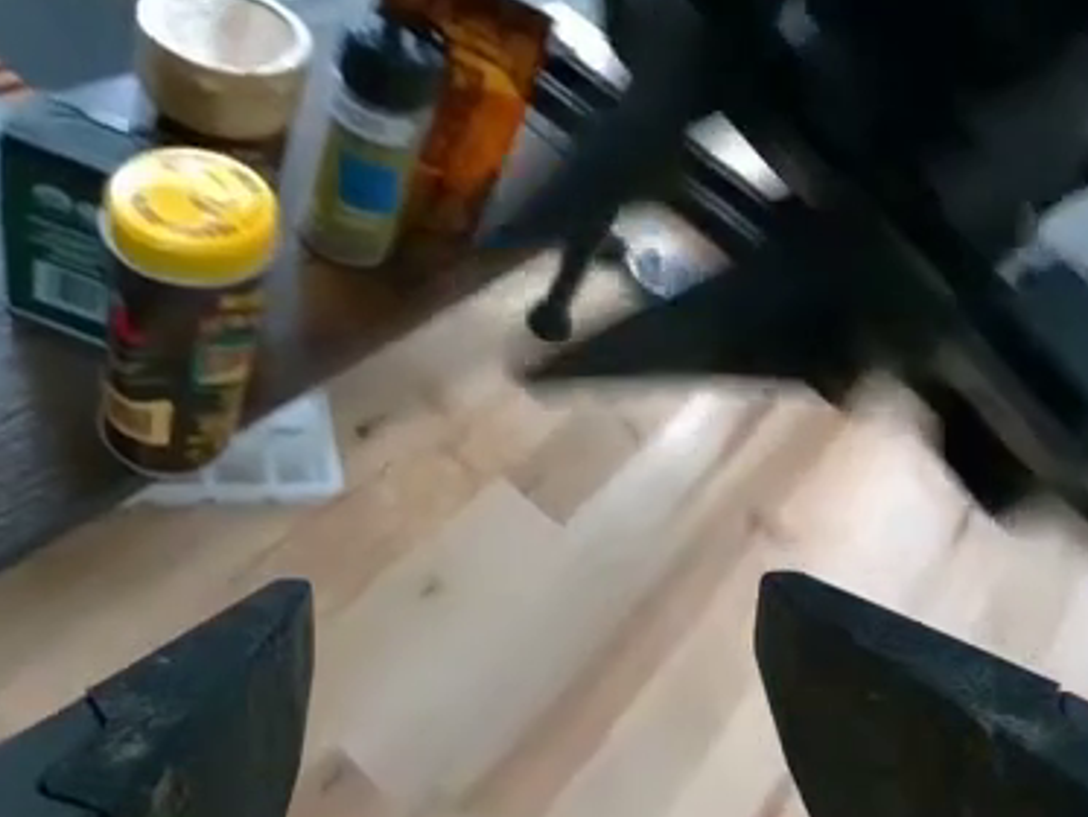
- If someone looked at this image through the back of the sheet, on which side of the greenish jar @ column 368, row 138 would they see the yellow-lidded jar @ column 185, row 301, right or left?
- Right.
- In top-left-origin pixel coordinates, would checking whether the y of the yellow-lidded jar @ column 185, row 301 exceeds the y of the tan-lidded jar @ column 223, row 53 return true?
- Yes.
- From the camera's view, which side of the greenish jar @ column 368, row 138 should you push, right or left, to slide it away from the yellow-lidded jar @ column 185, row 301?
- Left.
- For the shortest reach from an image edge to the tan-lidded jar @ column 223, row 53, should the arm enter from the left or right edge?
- Left.
